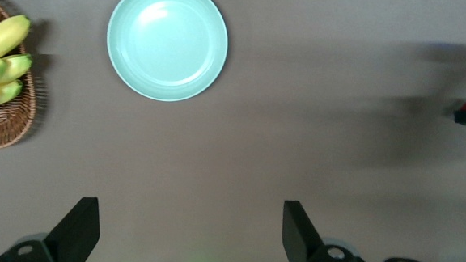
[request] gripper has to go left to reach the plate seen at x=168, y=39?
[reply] yes
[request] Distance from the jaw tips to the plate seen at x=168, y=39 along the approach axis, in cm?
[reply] approx. 38 centimetres
